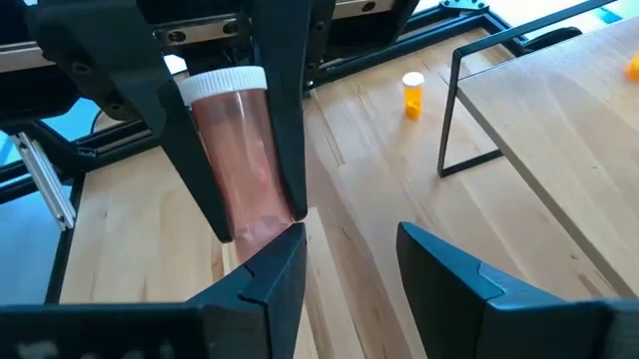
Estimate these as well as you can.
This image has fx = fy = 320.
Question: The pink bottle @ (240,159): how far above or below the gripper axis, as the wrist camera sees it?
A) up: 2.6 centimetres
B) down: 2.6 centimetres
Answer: A) up: 2.6 centimetres

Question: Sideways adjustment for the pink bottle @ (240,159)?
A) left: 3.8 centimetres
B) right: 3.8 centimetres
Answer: A) left: 3.8 centimetres

